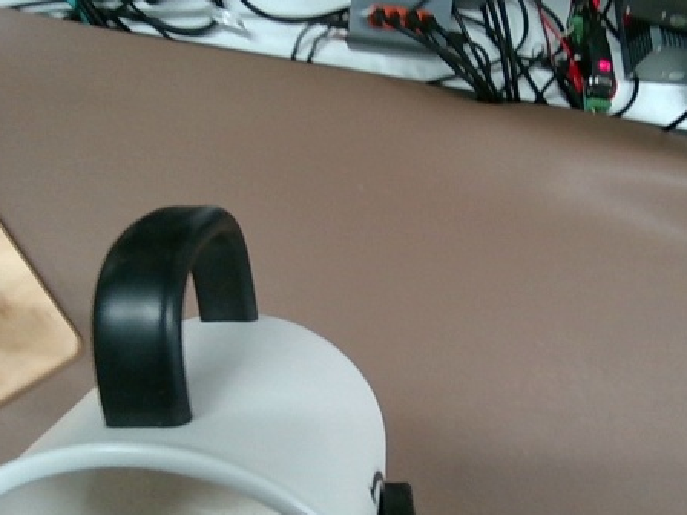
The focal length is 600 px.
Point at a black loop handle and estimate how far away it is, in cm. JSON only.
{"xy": [172, 244], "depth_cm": 11.2}
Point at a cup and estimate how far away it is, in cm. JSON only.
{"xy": [226, 436], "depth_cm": 11.6}
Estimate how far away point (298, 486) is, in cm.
11.4
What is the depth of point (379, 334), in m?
0.510
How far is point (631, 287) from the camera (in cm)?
57.3
